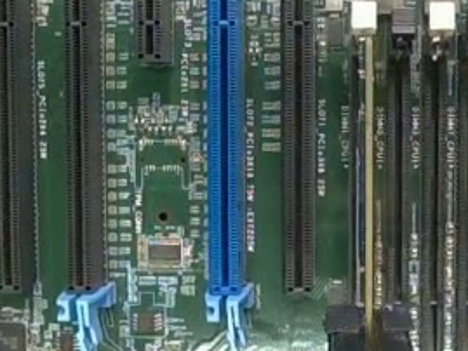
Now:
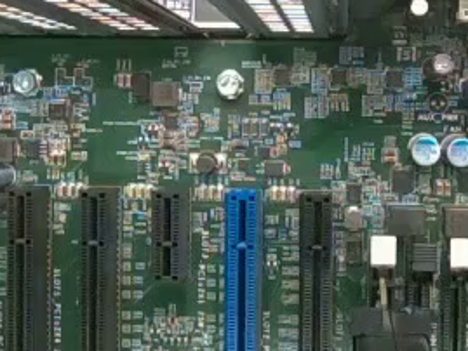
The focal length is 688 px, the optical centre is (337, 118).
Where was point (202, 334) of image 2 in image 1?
[186, 122]
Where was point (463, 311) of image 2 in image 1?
[444, 95]
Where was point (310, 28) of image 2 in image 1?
out of view
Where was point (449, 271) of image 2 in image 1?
[430, 53]
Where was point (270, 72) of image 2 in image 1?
out of view
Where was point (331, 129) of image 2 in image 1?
out of view
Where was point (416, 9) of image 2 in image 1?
out of view
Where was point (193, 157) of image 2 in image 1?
out of view
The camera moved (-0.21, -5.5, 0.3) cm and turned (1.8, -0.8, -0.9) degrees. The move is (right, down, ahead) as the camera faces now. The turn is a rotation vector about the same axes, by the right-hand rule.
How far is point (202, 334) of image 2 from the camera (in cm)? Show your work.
Match in image 1: (186, 122)
Lens distortion: small
With the camera's turn undone = (186, 122) rotated by (-1.8, 0.8, 0.9) degrees = (196, 141)
Disparity in y = 141 - 334 = -193 px
Pixels from centre = 141 - 118 = 23 px
Depth = (focal length × move down - pixels from centre × move ahead) / disparity = (688 × (-5.5) - 23 × 0.3) / (-193) = (-3784 - 6.9) / (-193) = -3790.9 / (-193) = 19.6 cm
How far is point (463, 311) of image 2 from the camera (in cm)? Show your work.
Match in image 1: (444, 95)
Lens distortion: small
With the camera's turn undone = (444, 95) rotated by (-1.8, 0.8, 0.9) degrees = (454, 118)
Disparity in y = 118 - 311 = -193 px
Pixels from centre = 118 - 118 = 0 px
Depth = (focal length × move down - pixels from centre × move ahead) / disparity = (688 × (-5.5) - 0 × 0.3) / (-193) = (-3784 - 0) / (-193) = -3784 / (-193) = 19.6 cm
